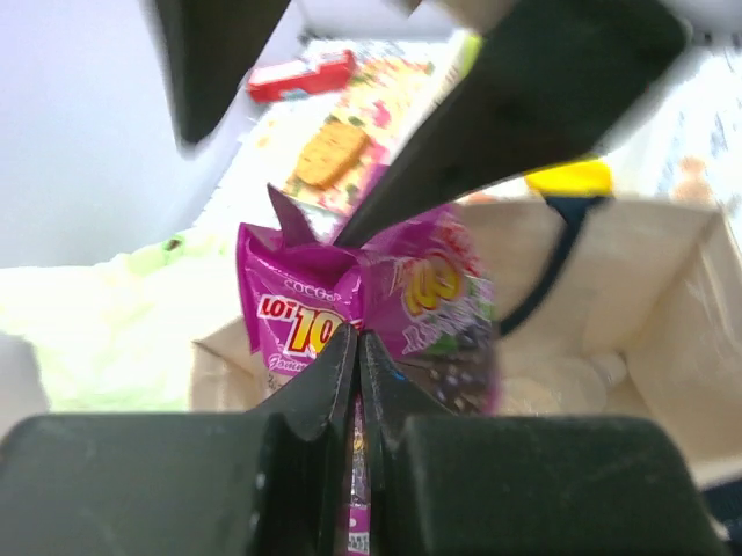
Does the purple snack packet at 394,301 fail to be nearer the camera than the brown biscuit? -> no
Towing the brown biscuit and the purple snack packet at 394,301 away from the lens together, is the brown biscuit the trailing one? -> no
